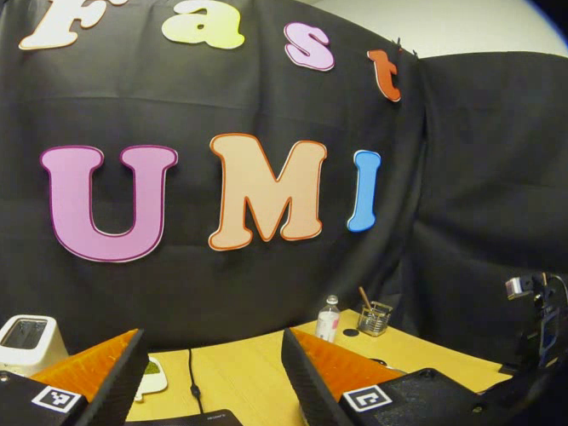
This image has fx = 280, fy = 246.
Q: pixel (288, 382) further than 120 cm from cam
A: Nope.
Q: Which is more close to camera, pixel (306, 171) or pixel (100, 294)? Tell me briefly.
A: That's pixel (100, 294).
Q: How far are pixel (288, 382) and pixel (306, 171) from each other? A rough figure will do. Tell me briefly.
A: roughly 59 cm
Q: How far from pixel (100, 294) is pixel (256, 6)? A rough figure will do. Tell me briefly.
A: Around 104 cm.
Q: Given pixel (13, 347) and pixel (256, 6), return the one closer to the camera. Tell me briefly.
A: pixel (13, 347)
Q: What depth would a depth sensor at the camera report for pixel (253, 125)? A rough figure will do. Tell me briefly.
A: Roughly 62 cm from the viewpoint.
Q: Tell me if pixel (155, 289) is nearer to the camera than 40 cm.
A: Nope.
